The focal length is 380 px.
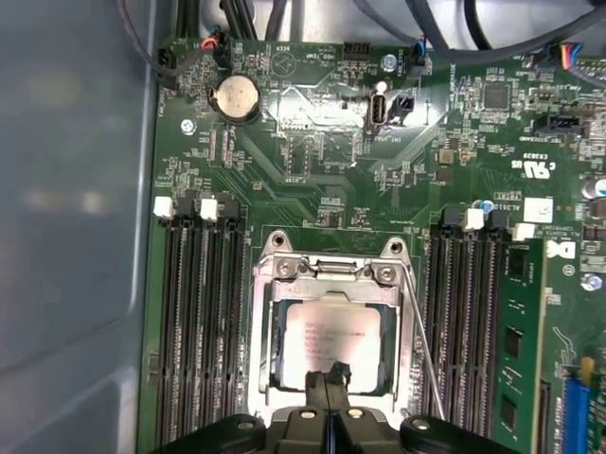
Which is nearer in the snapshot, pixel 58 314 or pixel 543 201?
pixel 58 314

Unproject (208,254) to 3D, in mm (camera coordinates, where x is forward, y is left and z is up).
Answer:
(178, 44, -11)

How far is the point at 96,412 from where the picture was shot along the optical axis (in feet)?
0.500

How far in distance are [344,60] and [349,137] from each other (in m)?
0.038

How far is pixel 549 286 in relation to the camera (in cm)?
17.7

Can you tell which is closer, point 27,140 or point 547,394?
point 27,140

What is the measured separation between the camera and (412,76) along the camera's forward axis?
0.590 ft

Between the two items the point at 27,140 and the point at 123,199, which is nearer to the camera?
the point at 27,140

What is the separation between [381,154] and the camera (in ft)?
0.591

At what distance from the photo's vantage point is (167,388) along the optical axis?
18.0 centimetres

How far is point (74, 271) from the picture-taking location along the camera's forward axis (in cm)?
13.1

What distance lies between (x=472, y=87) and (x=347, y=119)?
0.062 meters

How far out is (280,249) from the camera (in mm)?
179

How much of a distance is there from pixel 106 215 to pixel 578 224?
212 millimetres

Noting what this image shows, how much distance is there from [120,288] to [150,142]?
0.231ft

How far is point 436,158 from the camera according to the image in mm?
179

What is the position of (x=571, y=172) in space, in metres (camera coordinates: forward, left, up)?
(0.177, -0.129, 0.029)

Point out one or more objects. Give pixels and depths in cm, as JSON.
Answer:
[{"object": "metal-framed socket", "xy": [275, 277], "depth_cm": 17.5}, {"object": "cpu", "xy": [327, 332], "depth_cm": 17.2}, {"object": "thin socket lever rod", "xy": [426, 353], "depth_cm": 17.6}, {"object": "green memory stick", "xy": [520, 330], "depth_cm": 15.6}]
